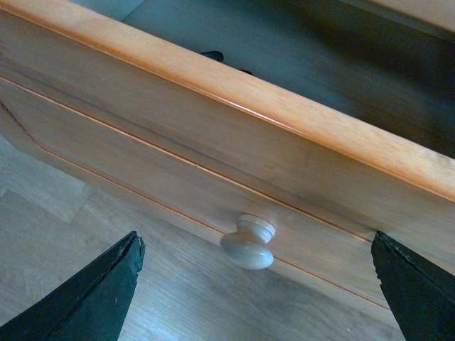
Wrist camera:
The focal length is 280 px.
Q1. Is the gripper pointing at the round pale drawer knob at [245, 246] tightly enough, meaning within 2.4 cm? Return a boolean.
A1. true

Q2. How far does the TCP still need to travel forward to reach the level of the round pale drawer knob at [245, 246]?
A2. Estimated 0.006 m.

